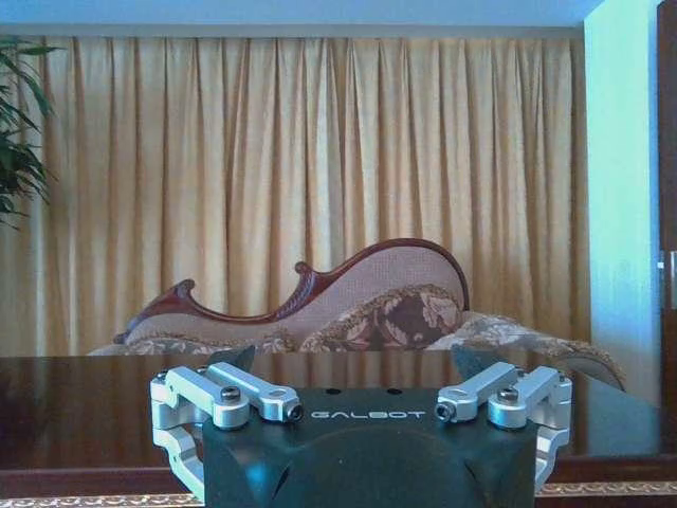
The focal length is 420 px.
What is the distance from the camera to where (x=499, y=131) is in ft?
8.657

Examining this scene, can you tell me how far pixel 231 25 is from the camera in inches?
94.95

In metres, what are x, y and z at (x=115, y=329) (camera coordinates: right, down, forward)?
(-1.335, 0.449, 2.518)

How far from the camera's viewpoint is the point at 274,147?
100.87 inches

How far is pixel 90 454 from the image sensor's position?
1.409 feet

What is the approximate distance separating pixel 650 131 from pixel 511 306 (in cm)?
121.5

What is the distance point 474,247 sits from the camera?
2.599 m

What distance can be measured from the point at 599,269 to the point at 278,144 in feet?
6.322

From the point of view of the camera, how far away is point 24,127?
91.92 inches

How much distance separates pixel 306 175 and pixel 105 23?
4.583ft

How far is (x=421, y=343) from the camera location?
67.13 inches

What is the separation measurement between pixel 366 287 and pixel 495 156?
1355 mm

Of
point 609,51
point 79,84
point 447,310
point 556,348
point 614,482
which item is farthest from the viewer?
point 79,84

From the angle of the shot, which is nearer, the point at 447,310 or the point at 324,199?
the point at 447,310

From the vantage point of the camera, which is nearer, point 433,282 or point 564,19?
point 433,282

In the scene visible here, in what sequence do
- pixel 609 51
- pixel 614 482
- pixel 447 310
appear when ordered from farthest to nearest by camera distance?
pixel 609 51
pixel 447 310
pixel 614 482

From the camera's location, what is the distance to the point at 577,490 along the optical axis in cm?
40.5

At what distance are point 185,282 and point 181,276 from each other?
1.807 ft

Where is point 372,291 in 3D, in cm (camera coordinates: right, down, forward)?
(18.3, 16.4, 194.4)

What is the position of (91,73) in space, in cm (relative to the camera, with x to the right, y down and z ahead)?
(-148.2, -112.0, 250.7)

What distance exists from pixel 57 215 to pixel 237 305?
1218 mm

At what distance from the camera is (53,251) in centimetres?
249.4

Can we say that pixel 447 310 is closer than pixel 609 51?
Yes
